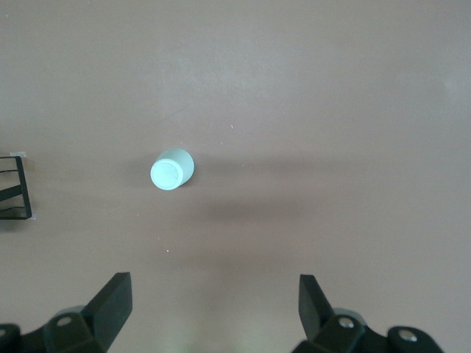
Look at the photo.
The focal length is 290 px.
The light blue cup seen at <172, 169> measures 2.5 in across.
